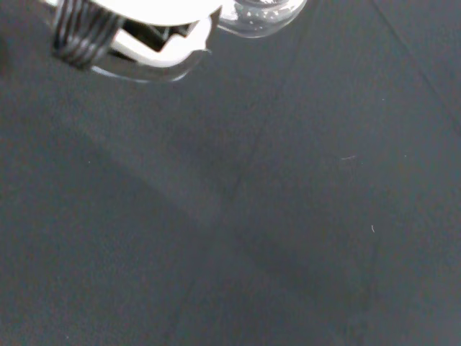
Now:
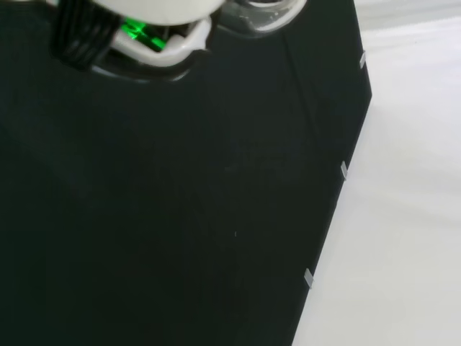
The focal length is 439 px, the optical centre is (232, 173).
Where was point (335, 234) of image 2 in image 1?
out of view
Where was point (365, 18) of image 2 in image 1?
out of view
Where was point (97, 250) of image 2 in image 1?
[221, 265]
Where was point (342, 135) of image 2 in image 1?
out of view
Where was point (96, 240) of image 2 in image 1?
[218, 255]
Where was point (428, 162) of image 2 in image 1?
out of view
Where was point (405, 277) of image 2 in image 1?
out of view
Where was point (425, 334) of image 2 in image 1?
out of view
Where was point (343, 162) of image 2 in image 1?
out of view
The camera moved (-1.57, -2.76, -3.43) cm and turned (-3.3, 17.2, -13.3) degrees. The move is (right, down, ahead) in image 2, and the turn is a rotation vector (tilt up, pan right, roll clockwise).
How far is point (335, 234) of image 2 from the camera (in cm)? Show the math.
In image 1: out of view, so can't triangulate
Depth: about 87.8 cm
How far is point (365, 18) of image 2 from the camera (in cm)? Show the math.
In image 1: out of view, so can't triangulate
Depth: about 118.9 cm
